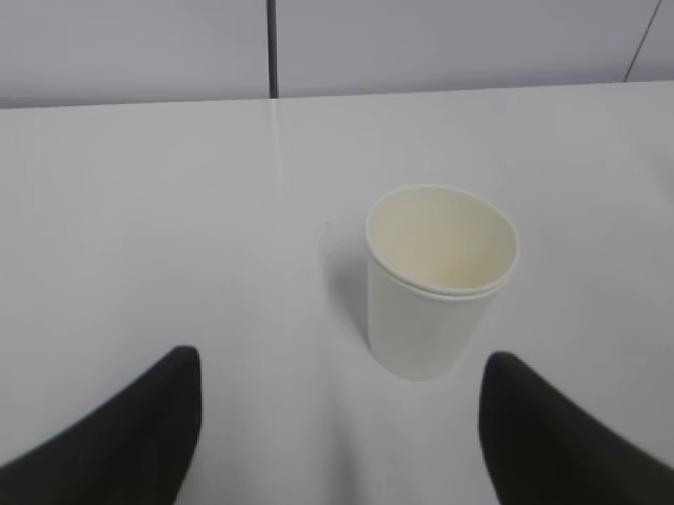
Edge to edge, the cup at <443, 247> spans 6.2 cm.
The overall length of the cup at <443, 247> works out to 9.8 cm.
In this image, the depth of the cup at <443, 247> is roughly 28.1 cm.
